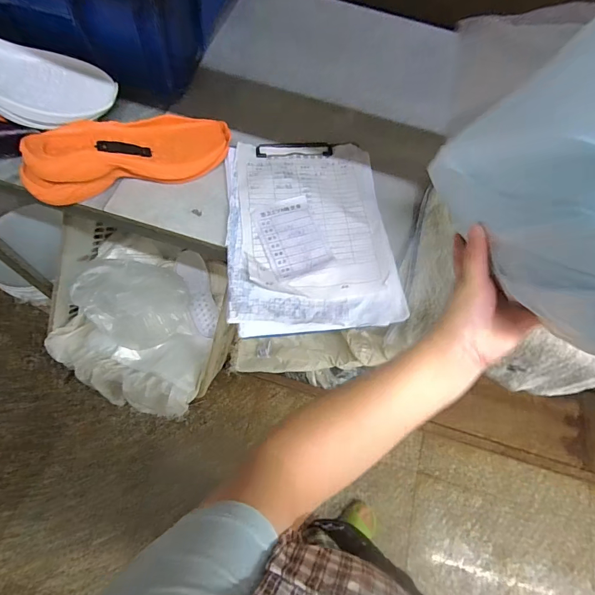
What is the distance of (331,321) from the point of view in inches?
17.98

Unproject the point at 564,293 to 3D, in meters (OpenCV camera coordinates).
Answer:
(0.177, -0.002, 0.247)

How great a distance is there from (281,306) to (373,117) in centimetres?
40.0

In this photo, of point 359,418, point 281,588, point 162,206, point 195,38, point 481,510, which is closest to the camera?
point 281,588

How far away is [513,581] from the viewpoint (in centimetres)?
123.4

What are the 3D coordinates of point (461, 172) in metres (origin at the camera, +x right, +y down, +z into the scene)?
(0.138, -0.106, 0.316)

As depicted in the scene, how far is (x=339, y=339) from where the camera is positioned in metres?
1.312

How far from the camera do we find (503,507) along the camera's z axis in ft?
4.330

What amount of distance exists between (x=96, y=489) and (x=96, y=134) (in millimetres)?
1285

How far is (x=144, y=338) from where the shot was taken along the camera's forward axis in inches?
38.74

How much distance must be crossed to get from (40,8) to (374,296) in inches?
23.57

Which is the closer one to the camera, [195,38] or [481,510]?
[195,38]

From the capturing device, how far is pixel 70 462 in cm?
135.7

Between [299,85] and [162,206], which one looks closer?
[162,206]

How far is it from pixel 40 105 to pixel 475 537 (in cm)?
163.8

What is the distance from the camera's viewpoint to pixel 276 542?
0.245 m

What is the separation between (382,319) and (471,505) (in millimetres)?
1216

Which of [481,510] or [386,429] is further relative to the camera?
[481,510]

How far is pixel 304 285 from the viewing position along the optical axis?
0.479 metres

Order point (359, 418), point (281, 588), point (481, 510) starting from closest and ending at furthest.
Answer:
point (281, 588) < point (359, 418) < point (481, 510)

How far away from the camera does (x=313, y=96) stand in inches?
26.05

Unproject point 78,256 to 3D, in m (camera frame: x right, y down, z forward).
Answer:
(-0.636, -0.120, 1.087)

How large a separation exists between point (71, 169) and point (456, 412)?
4.634ft
